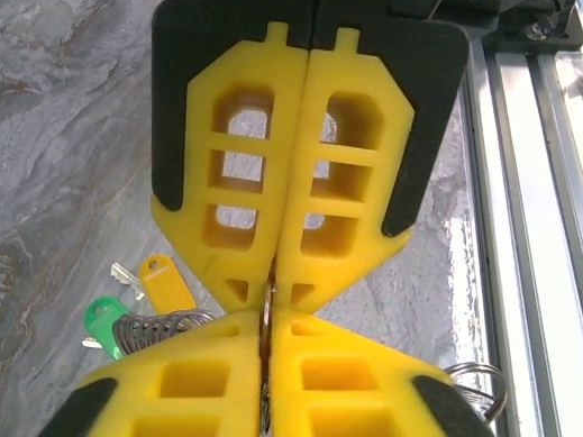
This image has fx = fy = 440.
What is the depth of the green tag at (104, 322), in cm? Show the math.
Real span ≈ 2.7 cm
Edge pixels: (103, 347), (107, 297)
Span in pixels = √((107 − 103)² + (347 − 297)²) = 50 px
Distance from the camera = focal length × real span / span in pixels = 440 × 2.7 / 50 = 23.8 cm
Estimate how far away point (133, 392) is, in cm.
6.1
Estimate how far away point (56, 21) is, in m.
0.40
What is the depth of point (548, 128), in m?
0.29
